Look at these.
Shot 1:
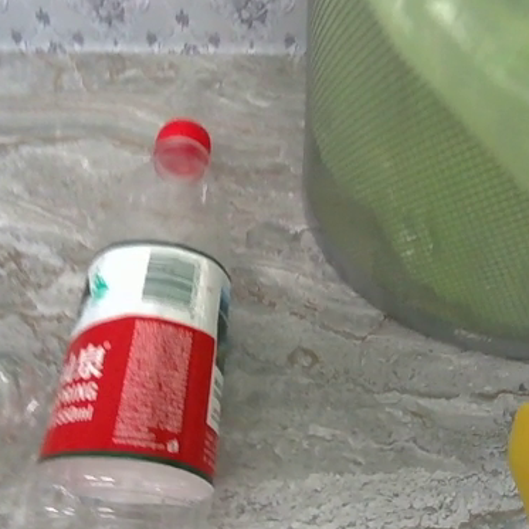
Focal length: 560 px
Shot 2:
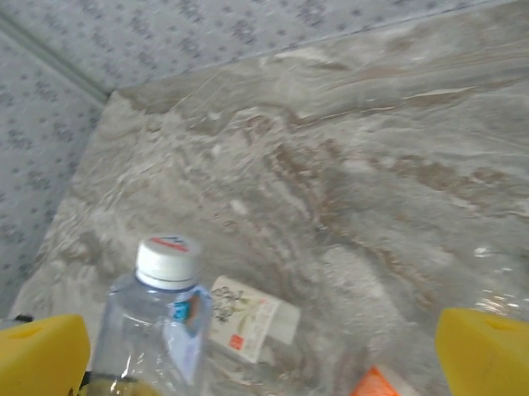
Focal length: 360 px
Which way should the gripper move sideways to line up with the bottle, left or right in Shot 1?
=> left
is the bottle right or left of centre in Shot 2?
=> left
